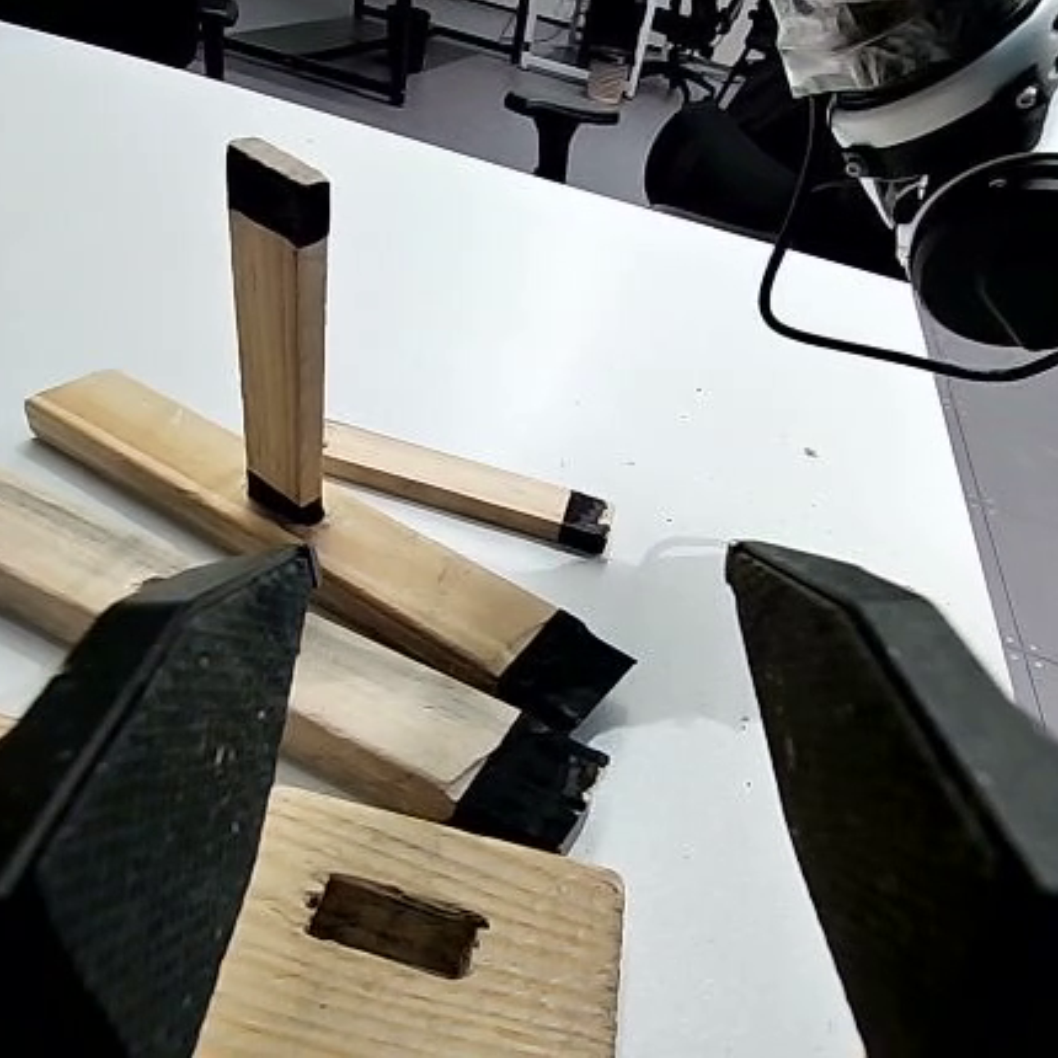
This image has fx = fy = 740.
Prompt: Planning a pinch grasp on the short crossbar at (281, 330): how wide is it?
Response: 26 millimeters

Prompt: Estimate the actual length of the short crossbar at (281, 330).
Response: 113 millimeters

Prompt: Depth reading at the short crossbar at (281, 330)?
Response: 206 millimeters

